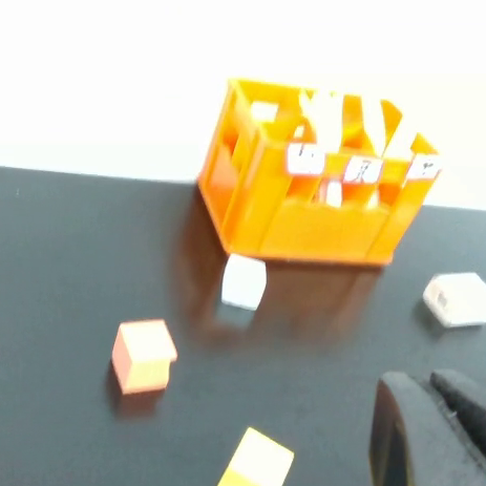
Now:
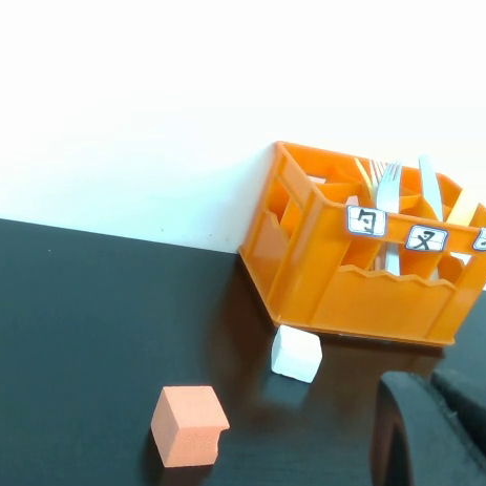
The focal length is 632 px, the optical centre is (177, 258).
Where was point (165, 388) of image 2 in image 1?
[122, 326]
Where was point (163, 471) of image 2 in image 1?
[122, 397]
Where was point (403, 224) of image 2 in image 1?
[340, 160]
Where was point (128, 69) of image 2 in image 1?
[78, 15]
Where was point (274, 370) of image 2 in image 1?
[223, 298]
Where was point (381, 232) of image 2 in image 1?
[319, 170]
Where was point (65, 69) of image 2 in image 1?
[16, 18]
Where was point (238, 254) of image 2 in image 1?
[197, 184]
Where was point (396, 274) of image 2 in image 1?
[336, 204]
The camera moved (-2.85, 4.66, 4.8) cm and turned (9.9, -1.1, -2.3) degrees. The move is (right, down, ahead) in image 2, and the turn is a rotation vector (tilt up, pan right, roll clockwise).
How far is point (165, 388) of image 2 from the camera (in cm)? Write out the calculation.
Same point in image 1: (122, 326)
Lens distortion: small
Without the rotation = (122, 326) rotated by (-9.9, 1.1, 2.3) degrees = (128, 437)
Shift in y = 437 - 388 = 49 px
Pixels from centre = 437 - 258 = 179 px
Depth = (focal length × move down - pixels from centre × move ahead) / shift = (632 × 4.66 - 179 × 4.8) / 49 = (2945.12 - 859.2) / 49 = 2085.92 / 49 = 42.6 cm
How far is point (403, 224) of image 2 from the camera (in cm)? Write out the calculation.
Same point in image 1: (340, 160)
Lens distortion: small
Without the rotation = (340, 160) rotated by (-9.9, 1.1, 2.3) degrees = (353, 277)
Shift in y = 277 - 224 = 53 px
Pixels from centre = 277 - 258 = 19 px
Depth = (focal length × move down - pixels from centre × move ahead) / shift = (632 × 4.66 - 19 × 4.8) / 53 = (2945.12 - 91.2) / 53 = 2853.92 / 53 = 53.8 cm
